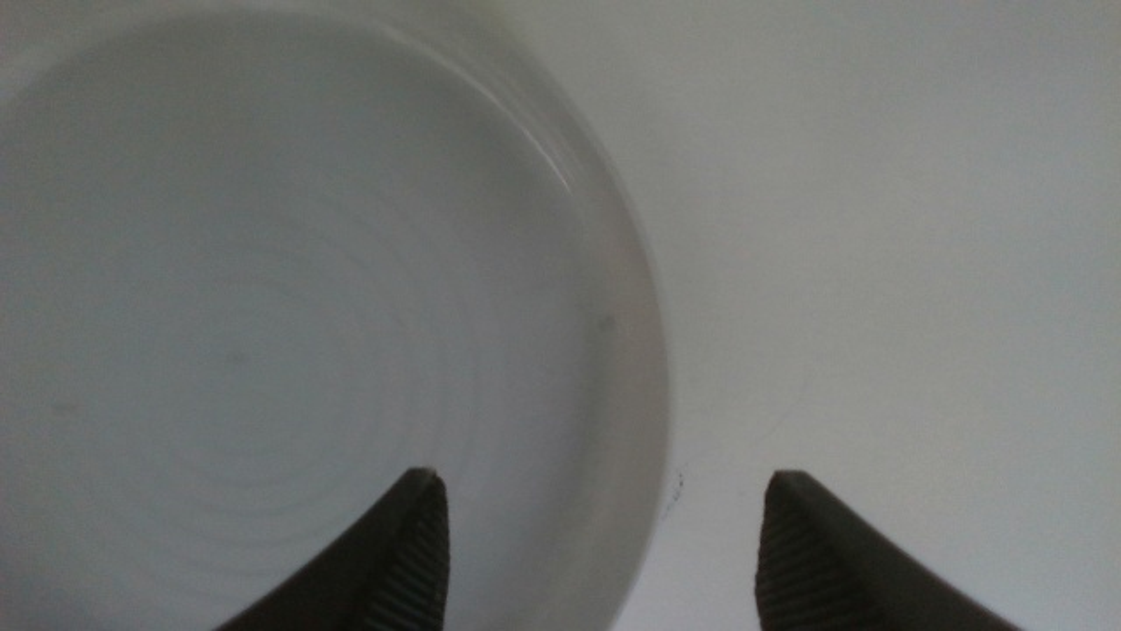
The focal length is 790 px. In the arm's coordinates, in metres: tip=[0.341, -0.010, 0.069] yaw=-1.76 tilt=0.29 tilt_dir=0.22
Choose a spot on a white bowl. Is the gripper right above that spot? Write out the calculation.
White bowl: at (328, 290)
Going straight down, the gripper lands at: (620, 439)
Offset right in the image ≈ -0.066 m
Offset up in the image ≈ 0.031 m
Image right, in the arm's axes = (cos(yaw), sin(yaw)) = (cos(-1.76), sin(-1.76)) = (-0.188, -0.982)
Image up, in the arm's axes = (-sin(yaw), cos(yaw)) = (0.982, -0.188)
Move = offset right × image right + offset up × image up = -0.066 × (-0.188, -0.982) + 0.031 × (0.982, -0.188) = (0.043, 0.059) m
New position = tip + move = (0.341, -0.010) + (0.043, 0.059) = (0.384, 0.049) m
Distance to move = √(0.043² + 0.059²) = 0.073 m
Lined up (within 0.02 m)? 0.073 ≥ 0.02, so no
